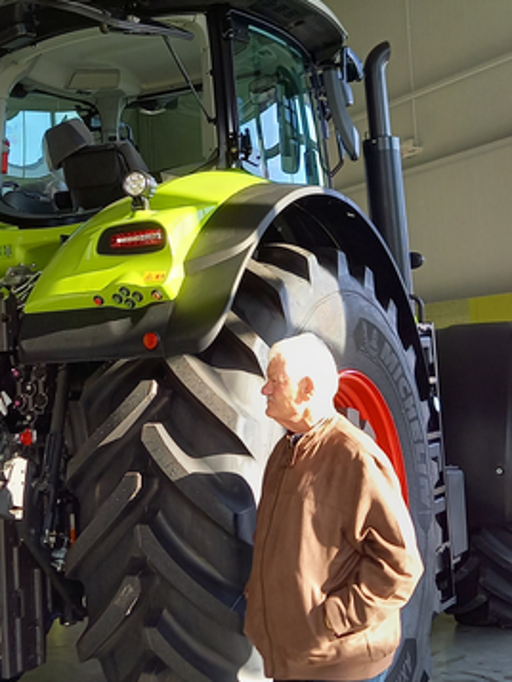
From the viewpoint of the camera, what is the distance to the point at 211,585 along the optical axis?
105 inches

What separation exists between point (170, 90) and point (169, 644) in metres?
1.96

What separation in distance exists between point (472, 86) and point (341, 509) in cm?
911

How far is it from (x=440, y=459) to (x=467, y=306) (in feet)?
20.6

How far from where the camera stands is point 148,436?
265cm

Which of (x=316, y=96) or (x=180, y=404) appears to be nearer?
(x=180, y=404)

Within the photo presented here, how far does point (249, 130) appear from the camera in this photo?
375 centimetres

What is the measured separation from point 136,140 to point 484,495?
2.35 meters

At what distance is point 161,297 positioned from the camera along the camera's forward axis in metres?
2.67

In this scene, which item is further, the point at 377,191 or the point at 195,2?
the point at 377,191

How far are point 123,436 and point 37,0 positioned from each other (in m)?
1.53

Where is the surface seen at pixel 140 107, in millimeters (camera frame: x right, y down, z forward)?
(-420, -848, 3854)

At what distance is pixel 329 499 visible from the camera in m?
2.37

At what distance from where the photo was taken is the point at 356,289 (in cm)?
340

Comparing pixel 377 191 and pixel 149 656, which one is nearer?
pixel 149 656

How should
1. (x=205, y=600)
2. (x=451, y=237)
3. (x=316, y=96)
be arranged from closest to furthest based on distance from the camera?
(x=205, y=600)
(x=316, y=96)
(x=451, y=237)

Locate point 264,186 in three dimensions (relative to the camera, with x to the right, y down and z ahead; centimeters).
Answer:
(2, -46, 316)

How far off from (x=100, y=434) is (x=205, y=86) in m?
1.43

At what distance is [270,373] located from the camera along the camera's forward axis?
2482 millimetres

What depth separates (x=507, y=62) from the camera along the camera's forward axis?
1033 centimetres

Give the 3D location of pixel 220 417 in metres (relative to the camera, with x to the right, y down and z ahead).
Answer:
(-0.09, 0.18, 2.65)

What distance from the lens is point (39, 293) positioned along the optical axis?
2.81 metres

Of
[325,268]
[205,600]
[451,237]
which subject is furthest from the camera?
[451,237]
